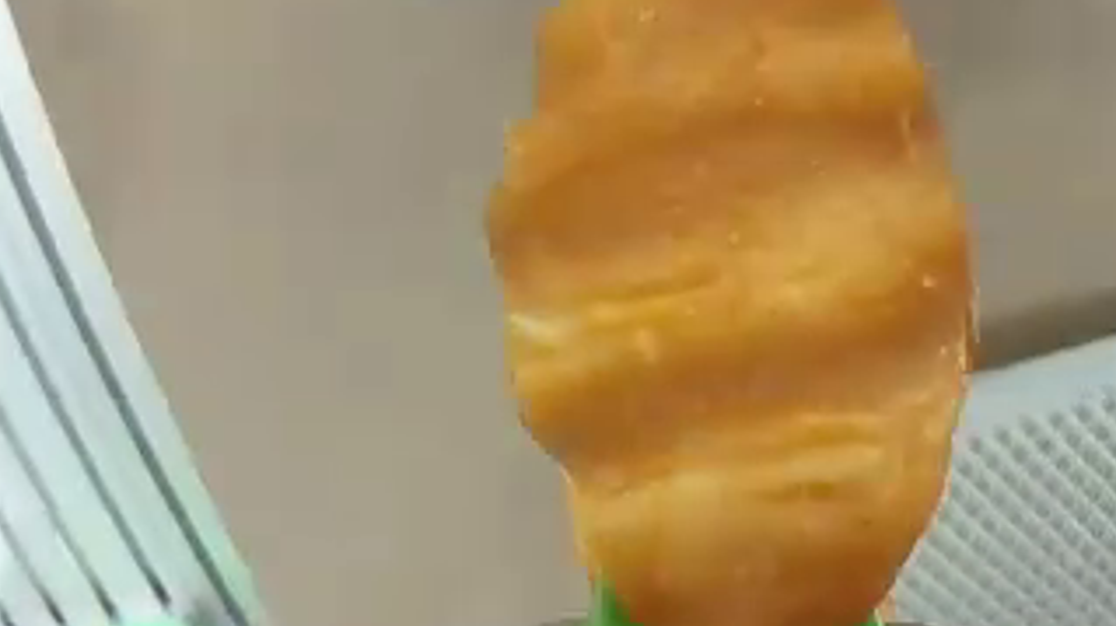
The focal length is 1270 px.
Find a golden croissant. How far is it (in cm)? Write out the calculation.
Position in the image: (722, 218)
Edge pixels: (509, 319), (966, 248)
Apparent size = √((966 - 509)² + (319 - 248)²) = 462 px
Actual size ≈ 4.2 cm
Depth = focal length × actual size / apparent size = 1270 × 4.2 / 462 = 11.5 cm
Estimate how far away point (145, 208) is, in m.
0.296
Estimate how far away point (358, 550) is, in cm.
33.7
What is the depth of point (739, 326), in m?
0.108
